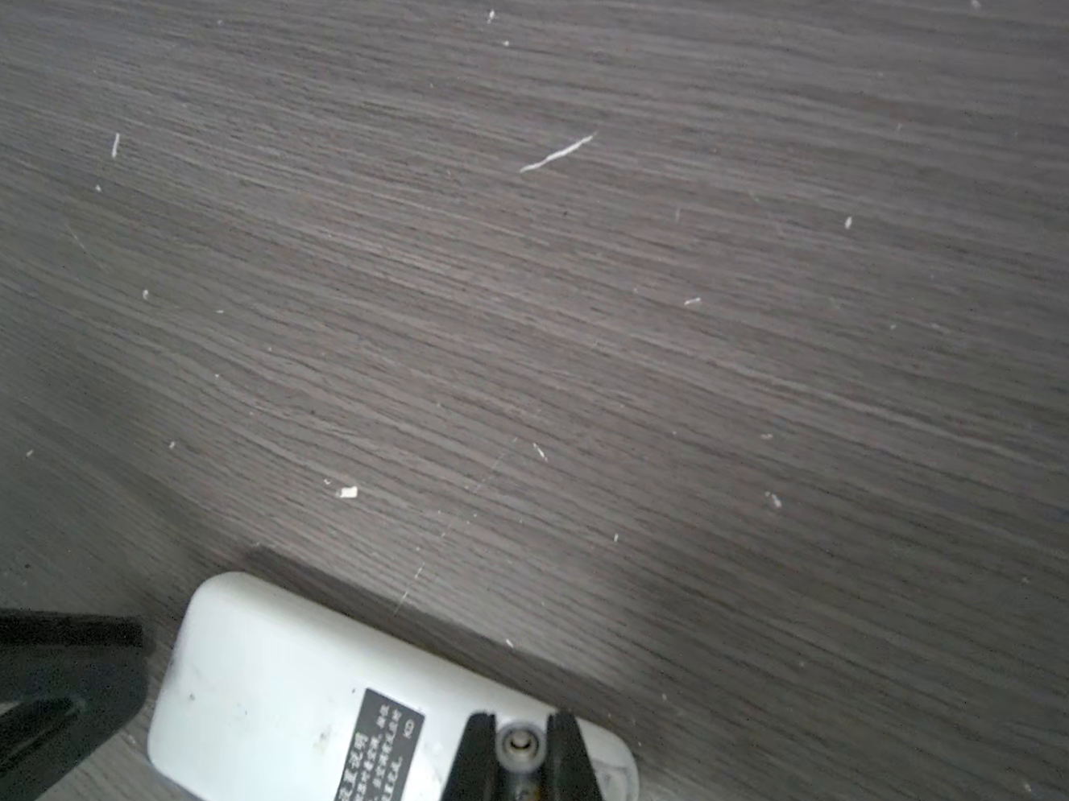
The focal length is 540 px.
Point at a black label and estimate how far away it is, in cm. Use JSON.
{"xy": [369, 795], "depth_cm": 13.3}
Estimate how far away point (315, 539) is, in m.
0.169
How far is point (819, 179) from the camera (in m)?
0.145
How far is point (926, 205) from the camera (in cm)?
13.7
